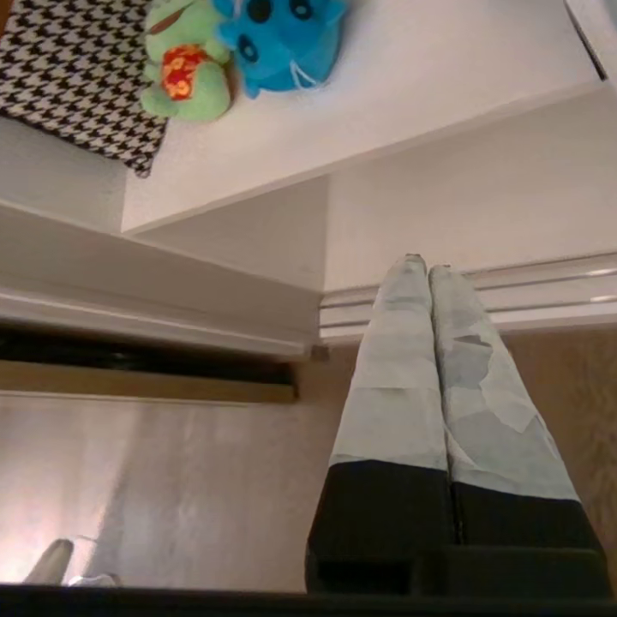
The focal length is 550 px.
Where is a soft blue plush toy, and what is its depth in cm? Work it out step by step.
Pixel: (281, 32)
Opposite edges: (231, 49), (337, 49)
Span in pixels = 337 − 231 = 106 px
Real span ≈ 10.8 cm
Distance from the camera = focal length × real span ÷ span in pixels = 550 × 10.8 ÷ 106 = 56.0 cm
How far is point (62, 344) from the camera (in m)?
0.943
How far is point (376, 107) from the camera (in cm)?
55.6
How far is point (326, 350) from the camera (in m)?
1.250
